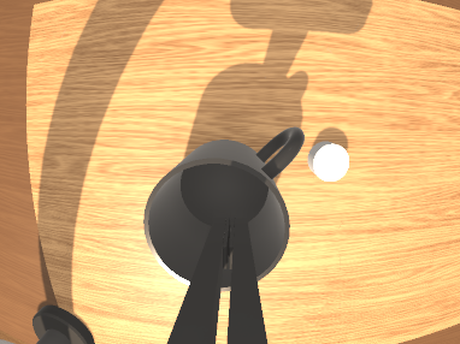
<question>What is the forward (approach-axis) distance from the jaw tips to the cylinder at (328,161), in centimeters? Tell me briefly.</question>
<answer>The approach depth from the fingertips to the cylinder at (328,161) is about 10.2 cm.</answer>
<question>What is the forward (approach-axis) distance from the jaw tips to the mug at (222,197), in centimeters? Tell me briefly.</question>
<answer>The approach depth from the fingertips to the mug at (222,197) is about 11.7 cm.</answer>
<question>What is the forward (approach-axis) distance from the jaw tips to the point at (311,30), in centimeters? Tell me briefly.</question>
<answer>The approach depth from the fingertips to the point at (311,30) is about 12.9 cm.</answer>
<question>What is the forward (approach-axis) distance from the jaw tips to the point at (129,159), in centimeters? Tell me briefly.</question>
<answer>The approach depth from the fingertips to the point at (129,159) is about 12.1 cm.</answer>
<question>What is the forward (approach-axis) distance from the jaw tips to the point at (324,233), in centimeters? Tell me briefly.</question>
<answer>The approach depth from the fingertips to the point at (324,233) is about 12.0 cm.</answer>
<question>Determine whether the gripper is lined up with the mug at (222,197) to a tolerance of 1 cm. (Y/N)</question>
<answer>N</answer>
